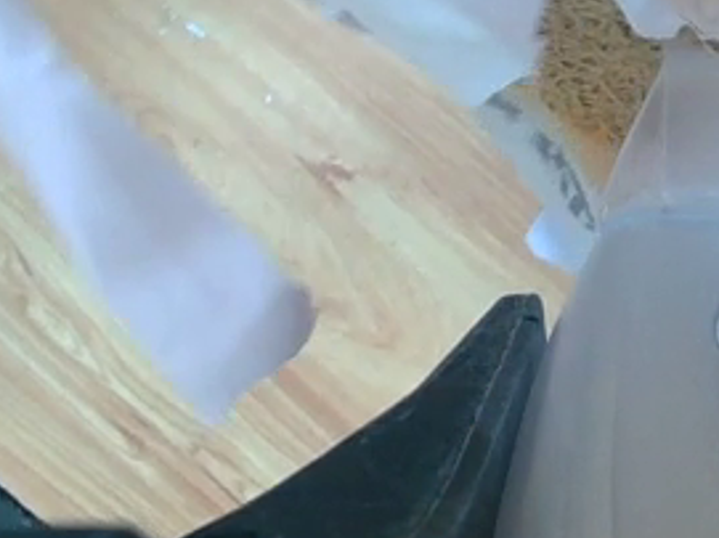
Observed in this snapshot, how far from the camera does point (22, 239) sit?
1.657ft

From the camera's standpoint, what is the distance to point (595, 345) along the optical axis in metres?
0.125

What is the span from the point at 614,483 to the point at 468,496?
2.3cm

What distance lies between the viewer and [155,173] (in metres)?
0.149

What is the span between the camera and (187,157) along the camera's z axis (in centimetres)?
47.1

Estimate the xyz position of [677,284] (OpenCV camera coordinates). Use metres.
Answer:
(0.038, 0.002, 0.134)

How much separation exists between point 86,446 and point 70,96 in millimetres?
393

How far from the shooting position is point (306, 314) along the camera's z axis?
6.16 inches

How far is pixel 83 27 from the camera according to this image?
18.65 inches

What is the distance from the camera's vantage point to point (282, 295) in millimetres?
154

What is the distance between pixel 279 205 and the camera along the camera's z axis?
0.463 m

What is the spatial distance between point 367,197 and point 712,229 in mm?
307

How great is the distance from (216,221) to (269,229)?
1.034ft

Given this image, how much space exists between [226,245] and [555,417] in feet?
0.178

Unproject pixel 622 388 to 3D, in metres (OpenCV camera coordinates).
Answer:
(0.027, 0.013, 0.117)

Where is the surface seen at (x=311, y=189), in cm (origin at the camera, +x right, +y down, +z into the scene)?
(-1.6, -3.1, 45.7)

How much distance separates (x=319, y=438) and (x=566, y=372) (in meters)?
0.364

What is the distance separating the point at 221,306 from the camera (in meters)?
0.153
